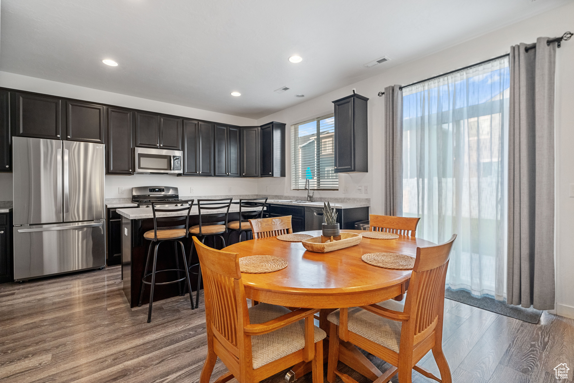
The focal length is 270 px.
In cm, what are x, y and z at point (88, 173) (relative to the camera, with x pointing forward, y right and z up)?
(365, -271, 25)

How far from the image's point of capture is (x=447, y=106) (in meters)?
2.95

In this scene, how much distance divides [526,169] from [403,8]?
1.78m

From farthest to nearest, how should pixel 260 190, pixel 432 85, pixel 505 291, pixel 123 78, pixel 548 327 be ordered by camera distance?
pixel 260 190 → pixel 123 78 → pixel 432 85 → pixel 505 291 → pixel 548 327

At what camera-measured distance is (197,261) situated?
3.04m

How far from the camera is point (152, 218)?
8.52 ft

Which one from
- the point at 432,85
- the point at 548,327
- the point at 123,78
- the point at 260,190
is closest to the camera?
the point at 548,327

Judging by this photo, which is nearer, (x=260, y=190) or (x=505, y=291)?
(x=505, y=291)

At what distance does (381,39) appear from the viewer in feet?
9.29

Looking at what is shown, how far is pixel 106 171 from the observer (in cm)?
406

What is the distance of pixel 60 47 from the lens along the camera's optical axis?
294cm

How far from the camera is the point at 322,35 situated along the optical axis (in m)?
2.73

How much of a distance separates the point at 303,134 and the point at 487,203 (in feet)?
10.3

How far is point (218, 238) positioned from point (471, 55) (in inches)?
134

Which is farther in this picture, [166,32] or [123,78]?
[123,78]

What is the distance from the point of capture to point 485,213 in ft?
8.82

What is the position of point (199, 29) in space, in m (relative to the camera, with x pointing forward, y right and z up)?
(2.63, -0.86, 1.60)

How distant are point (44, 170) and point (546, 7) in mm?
5557

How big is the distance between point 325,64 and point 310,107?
1.44 metres

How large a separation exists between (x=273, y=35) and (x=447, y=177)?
241 cm

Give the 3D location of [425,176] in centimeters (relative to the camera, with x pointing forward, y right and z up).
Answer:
(316, 164, 18)

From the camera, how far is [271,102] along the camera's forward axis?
4.92m
